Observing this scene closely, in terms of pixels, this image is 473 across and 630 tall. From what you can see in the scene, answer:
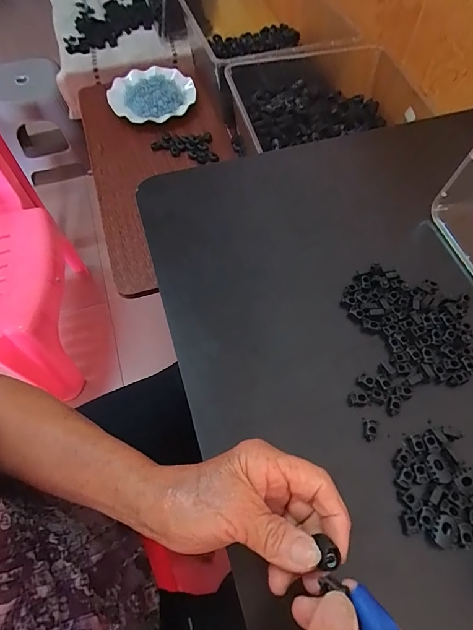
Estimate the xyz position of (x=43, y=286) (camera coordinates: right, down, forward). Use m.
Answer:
(-0.476, -0.069, 0.956)

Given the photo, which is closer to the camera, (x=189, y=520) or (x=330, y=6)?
(x=189, y=520)

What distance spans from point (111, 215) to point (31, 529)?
0.55 metres

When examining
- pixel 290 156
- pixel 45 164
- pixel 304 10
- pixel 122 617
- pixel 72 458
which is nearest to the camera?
pixel 72 458

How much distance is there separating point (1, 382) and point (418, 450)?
0.35 metres

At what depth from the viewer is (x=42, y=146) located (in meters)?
1.67

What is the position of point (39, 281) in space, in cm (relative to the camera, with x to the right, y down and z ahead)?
(-48.4, -8.2, 95.7)

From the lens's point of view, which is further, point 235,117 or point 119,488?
point 235,117

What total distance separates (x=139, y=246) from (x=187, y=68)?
655mm

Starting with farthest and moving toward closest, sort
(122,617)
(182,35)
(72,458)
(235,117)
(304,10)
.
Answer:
(182,35)
(304,10)
(235,117)
(122,617)
(72,458)

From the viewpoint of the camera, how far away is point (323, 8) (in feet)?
3.42

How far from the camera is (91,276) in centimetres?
129.4

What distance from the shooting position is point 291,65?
74.1 centimetres

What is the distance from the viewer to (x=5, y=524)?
270 millimetres

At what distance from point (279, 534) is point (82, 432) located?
0.16 metres

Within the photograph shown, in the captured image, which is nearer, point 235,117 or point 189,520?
point 189,520

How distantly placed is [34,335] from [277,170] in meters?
0.70

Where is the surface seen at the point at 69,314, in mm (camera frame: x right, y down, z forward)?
(-529, -3, 1228)

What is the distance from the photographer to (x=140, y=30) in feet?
4.06

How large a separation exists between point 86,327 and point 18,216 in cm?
38.7

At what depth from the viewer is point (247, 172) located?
0.44 meters

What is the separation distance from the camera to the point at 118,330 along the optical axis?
1237 mm

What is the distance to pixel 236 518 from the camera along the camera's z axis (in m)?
0.22
